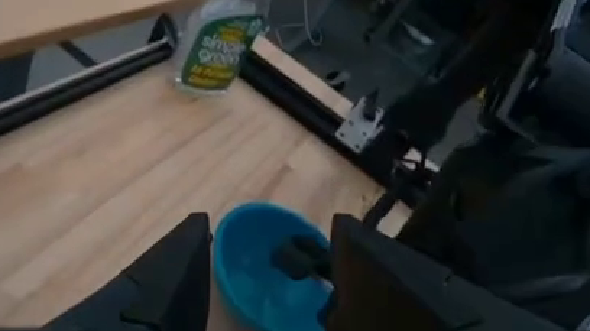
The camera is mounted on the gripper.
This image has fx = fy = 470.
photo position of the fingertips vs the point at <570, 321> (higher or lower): Higher.
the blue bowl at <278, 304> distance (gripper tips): 41.7 centimeters.
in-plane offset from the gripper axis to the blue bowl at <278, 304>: Right: 3.2 centimeters and down: 26.3 centimeters.
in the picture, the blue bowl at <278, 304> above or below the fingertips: Below.
